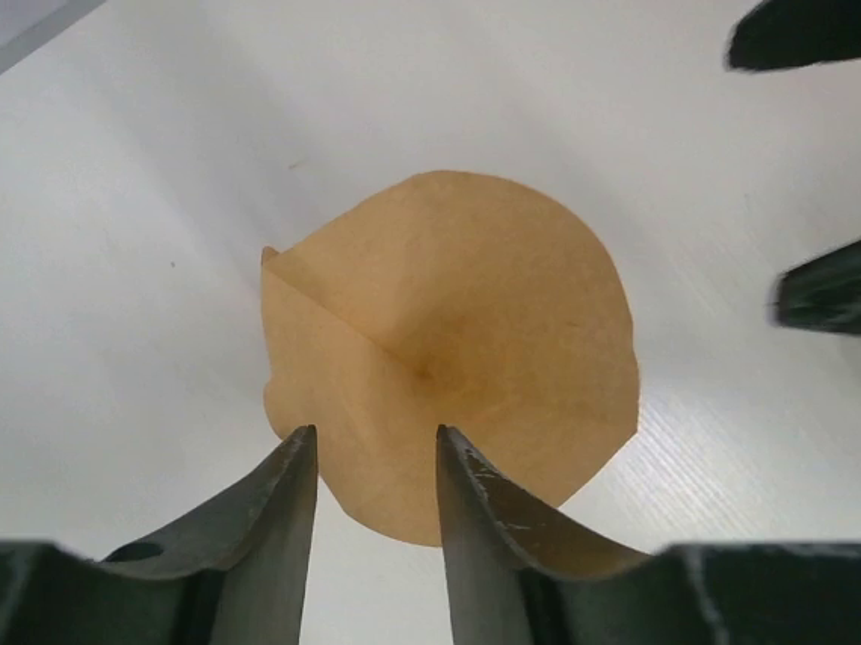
Compared with the jaws, is the brown coffee filter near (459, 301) on the left or the right?
Measured against the claw, the brown coffee filter lies right.
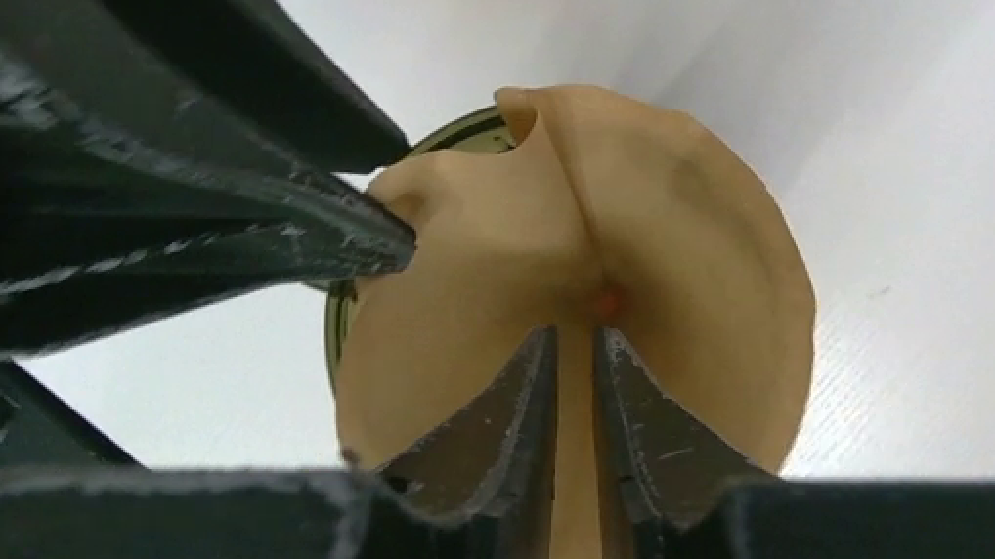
Compared with the jaws, is the brown filter near (620, 215) on the left or the right?
Measured against the claw, the brown filter near (620, 215) lies right.
